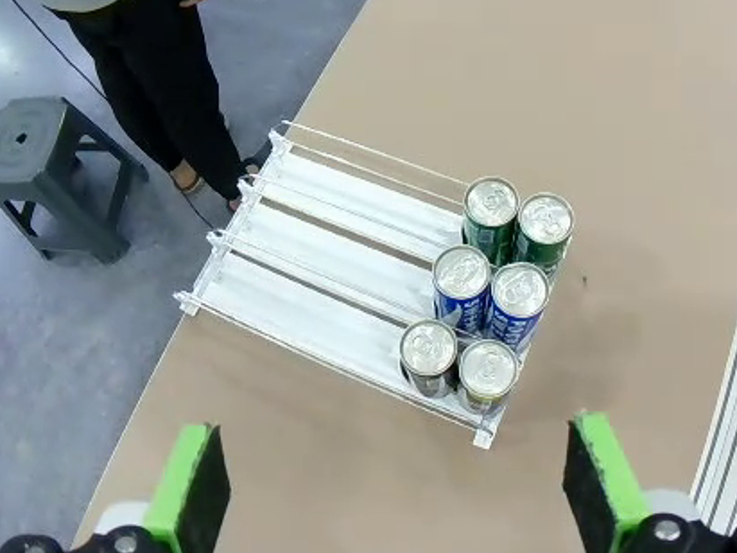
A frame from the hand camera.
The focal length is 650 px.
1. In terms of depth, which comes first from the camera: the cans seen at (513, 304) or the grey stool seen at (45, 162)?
the cans
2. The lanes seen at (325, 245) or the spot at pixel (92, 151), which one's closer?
the lanes seen at (325, 245)
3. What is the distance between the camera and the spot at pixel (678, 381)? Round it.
25 inches
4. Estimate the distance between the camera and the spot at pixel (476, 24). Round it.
33 inches
